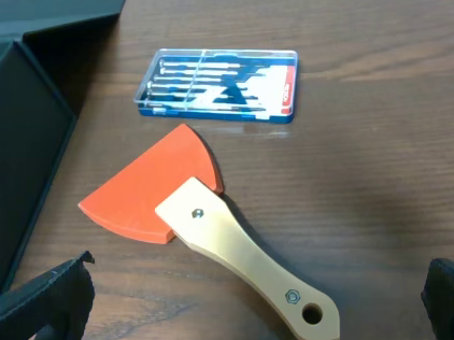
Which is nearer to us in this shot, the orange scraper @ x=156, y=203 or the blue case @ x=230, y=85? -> It looks like the orange scraper is nearer.
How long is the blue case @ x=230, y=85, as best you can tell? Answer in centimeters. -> Probably 13 cm.
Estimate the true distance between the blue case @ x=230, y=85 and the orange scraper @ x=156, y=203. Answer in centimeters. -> It's about 12 cm.
